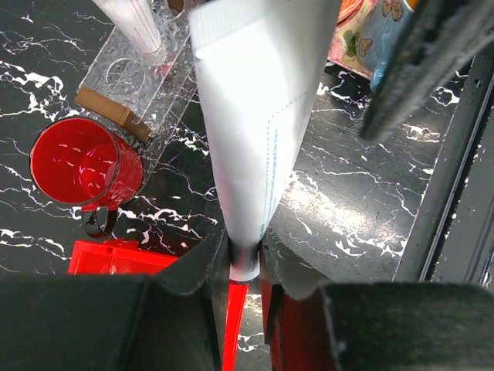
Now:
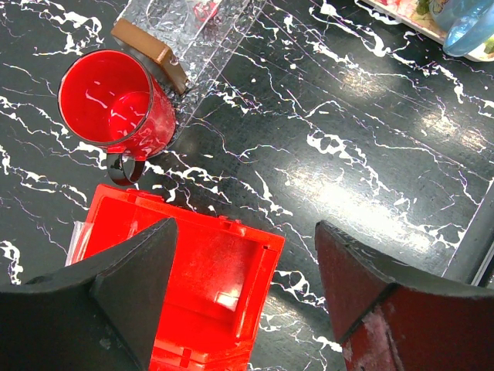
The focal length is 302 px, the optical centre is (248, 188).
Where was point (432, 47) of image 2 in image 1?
[363, 83]
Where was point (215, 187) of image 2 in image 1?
[185, 225]
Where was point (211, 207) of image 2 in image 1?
[183, 244]
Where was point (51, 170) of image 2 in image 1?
[25, 225]
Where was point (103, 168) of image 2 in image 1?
[78, 218]
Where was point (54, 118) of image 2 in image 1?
[24, 175]
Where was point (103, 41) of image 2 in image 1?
[65, 98]
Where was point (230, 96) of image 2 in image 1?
[191, 140]
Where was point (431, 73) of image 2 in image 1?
[364, 105]
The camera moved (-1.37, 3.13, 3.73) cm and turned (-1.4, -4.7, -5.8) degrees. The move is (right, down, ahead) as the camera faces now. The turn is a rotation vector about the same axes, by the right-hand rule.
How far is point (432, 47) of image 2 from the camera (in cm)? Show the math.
Same point in image 1: (363, 83)
Lens distortion: small
With the camera's turn undone = (363, 83) rotated by (1.4, 4.7, 5.8) degrees = (405, 85)
Parallax in y = 85 − 47 = 38 px
Pixels from centre = 85 − 188 = -103 px
Depth = (focal length × move down − pixels from centre × move ahead) ÷ parallax = (302 × 3.13 − (-103) × 3.73) ÷ 38 = (945.26 − (-384.19)) ÷ 38 = 1329.45 ÷ 38 = 35.0 cm
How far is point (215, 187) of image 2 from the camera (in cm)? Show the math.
Same point in image 1: (185, 225)
Lens distortion: small
With the camera's turn undone = (185, 225) rotated by (1.4, 4.7, 5.8) degrees = (208, 212)
Parallax in y = 212 − 187 = 25 px
Pixels from centre = 212 − 188 = 24 px
Depth = (focal length × move down − pixels from centre × move ahead) ÷ parallax = (302 × 3.13 − 24 × 3.73) ÷ 25 = (945.26 − 89.52) ÷ 25 = 855.74 ÷ 25 = 34.2 cm
